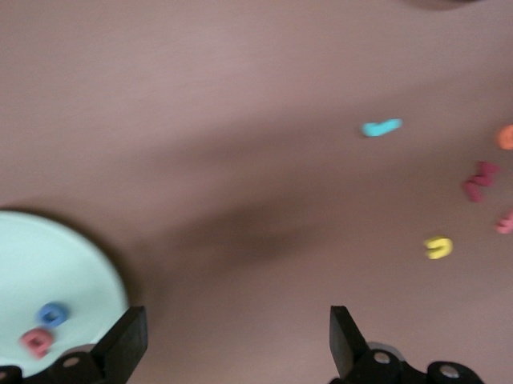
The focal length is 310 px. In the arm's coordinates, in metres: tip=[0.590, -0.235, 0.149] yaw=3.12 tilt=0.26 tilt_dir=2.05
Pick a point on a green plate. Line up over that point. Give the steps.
Green plate: at (48, 256)
Spot straight below the gripper: (228, 210)
Gap right in the picture: about -0.171 m
Gap up in the picture: about -0.031 m
Picture right, in the arm's axes = (cos(yaw), sin(yaw)) = (cos(3.12), sin(3.12)) = (-1.000, 0.022)
Picture up, in the arm's axes = (-sin(yaw), cos(yaw)) = (-0.022, -1.000)
Move = gap right * picture right + gap up * picture up = -0.171 * (-1.000, 0.022) + (-0.031) * (-0.022, -1.000) = (0.172, 0.027) m
Goal = tip + move = (0.590, -0.235) + (0.172, 0.027) = (0.762, -0.208) m
Distance to move = sqrt(0.172^2 + 0.027^2) = 0.174 m
Lined up before moving (within 0.02 m)? 0.174 >= 0.02, so no
